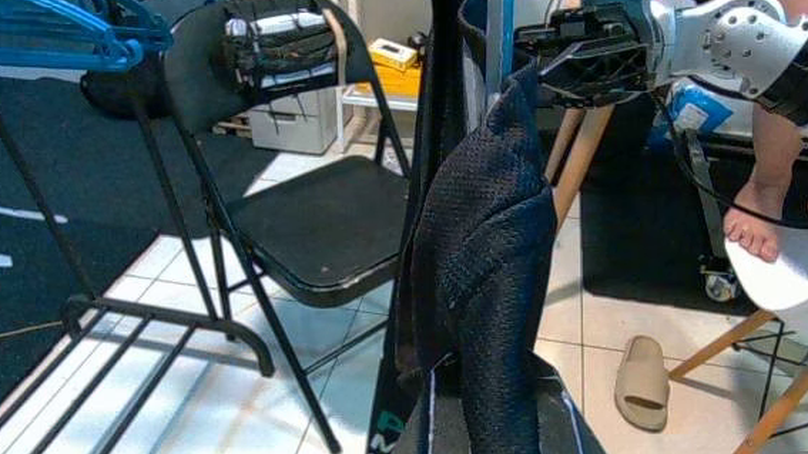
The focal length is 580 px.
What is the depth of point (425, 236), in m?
0.092
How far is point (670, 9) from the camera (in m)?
0.380
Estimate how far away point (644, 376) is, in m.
1.235
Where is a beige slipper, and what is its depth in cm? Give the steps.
Position in the image: (641, 383)
Edges: (616, 380), (668, 385)
Size in pixels = sqrt((668 - 616)^2 + (385 - 380)^2) = 52 px
Real size: about 10.9 cm
Depth = focal length * real size / size in pixels = 580 * 10.9 / 52 = 121.6 cm
